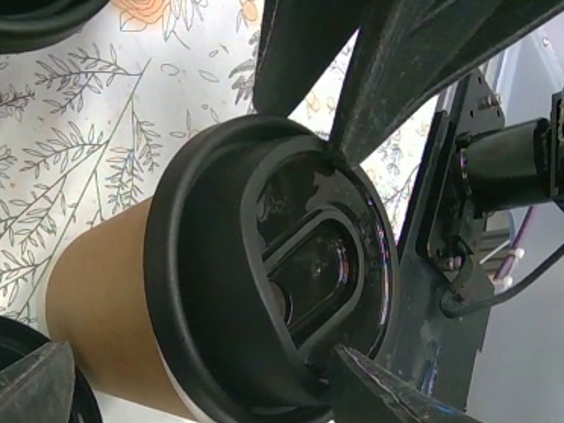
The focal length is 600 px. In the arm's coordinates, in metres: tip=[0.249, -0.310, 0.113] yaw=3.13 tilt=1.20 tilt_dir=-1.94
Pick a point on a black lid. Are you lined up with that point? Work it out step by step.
Black lid: pixel (270, 252)
Going straight down, the gripper lands at: (201, 359)
Gap right in the image: about 0.009 m
Gap up in the image: about 0.026 m
Image right, in the arm's axes = (cos(yaw), sin(yaw)) = (cos(3.13), sin(3.13)) = (-1.000, 0.012)
Image up, in the arm's axes = (-sin(yaw), cos(yaw)) = (-0.012, -1.000)
Move = gap right * image right + gap up * image up = 0.009 * (-1.000, 0.012) + 0.026 * (-0.012, -1.000) = (-0.009, -0.026) m
Target = tip + move = (0.249, -0.310) + (-0.009, -0.026) = (0.240, -0.336) m
Length of the move = sqrt((-0.009)^2 + (-0.026)^2) = 0.028 m
Lined up (within 0.02 m)? 0.028 >= 0.02, so no
